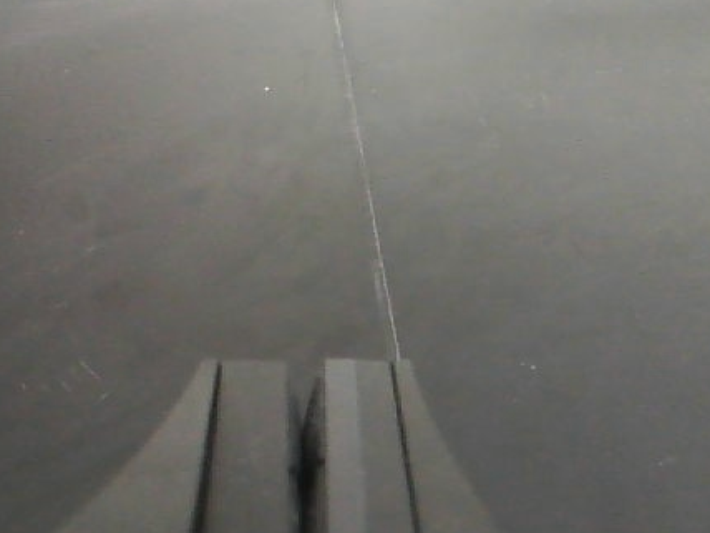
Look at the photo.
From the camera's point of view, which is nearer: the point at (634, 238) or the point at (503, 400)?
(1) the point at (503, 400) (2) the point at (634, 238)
(1) the point at (503, 400)
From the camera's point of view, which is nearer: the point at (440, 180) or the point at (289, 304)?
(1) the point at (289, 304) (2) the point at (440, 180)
(1) the point at (289, 304)
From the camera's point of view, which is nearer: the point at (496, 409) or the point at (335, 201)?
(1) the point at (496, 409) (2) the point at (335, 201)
(1) the point at (496, 409)
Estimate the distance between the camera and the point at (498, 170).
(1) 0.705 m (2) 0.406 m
(2) 0.406 m
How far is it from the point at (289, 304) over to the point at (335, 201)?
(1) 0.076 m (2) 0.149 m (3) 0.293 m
(1) 0.076 m
